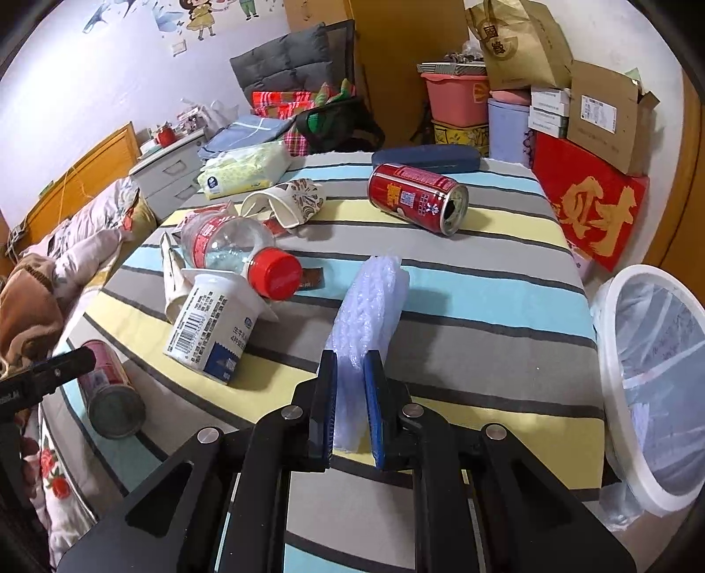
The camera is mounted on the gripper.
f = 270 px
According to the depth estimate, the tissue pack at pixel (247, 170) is 0.34 m from the camera.
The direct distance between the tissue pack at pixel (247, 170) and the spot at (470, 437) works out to 0.39 m.
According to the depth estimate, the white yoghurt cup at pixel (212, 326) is 0.14 m from the camera.
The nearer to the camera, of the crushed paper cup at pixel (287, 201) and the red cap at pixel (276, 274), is the red cap.
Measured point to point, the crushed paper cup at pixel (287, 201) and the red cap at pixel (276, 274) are 0.11 m apart.
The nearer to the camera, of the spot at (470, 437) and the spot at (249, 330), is the spot at (470, 437).
